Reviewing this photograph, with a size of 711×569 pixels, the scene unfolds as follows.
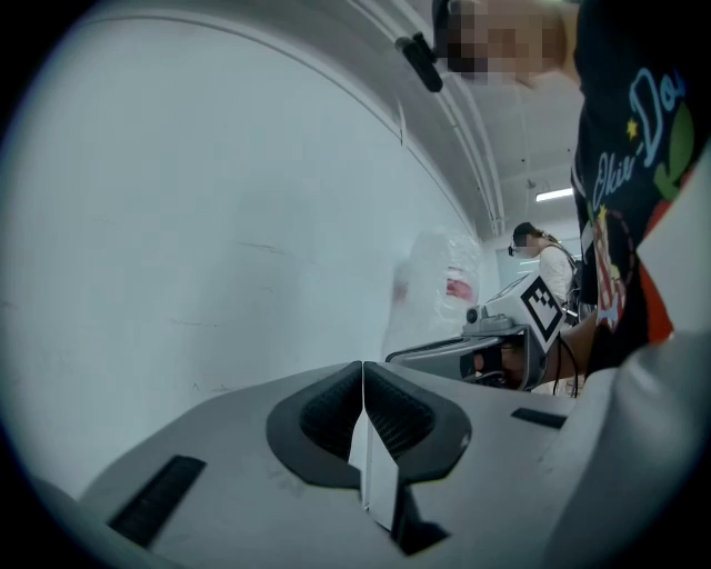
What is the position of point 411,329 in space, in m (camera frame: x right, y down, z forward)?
(0.174, 0.151, 0.519)

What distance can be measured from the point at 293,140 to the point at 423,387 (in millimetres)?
637

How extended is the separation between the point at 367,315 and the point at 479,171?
5.788ft

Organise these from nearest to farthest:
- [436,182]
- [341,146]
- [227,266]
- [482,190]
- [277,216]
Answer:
[227,266]
[277,216]
[341,146]
[436,182]
[482,190]

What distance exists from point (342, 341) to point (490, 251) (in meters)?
3.067

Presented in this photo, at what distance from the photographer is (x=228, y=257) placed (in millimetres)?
294

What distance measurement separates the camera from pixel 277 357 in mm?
340

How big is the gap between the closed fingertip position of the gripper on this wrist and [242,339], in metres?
0.315

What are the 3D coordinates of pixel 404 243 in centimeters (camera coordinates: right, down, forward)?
(20.9, -17.4, 72.0)

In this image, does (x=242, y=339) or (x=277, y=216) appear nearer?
(x=242, y=339)

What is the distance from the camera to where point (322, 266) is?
1.460 feet

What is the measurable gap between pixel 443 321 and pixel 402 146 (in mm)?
1054

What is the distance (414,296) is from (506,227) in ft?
8.992

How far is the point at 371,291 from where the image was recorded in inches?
21.91

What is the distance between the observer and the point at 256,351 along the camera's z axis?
31.1 centimetres

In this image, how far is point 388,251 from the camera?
0.636 metres

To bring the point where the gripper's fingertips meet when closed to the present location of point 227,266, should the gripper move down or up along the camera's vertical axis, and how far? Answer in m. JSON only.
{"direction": "up", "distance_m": 0.088}

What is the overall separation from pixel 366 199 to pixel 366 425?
0.813 meters

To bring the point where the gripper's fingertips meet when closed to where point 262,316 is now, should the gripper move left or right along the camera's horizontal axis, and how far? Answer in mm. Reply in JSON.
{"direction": "left", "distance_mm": 214}

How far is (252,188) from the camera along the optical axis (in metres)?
0.330

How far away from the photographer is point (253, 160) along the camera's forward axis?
0.329 m

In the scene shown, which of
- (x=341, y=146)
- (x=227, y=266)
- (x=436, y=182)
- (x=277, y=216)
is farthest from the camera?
(x=436, y=182)

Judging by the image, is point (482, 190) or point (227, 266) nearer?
point (227, 266)

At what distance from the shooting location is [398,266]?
0.668 metres

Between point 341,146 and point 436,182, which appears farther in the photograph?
point 436,182

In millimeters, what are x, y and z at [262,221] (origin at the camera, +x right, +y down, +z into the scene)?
(-221, -143, 347)

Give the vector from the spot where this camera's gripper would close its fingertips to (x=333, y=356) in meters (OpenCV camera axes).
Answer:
(-0.075, 0.149, 0.328)
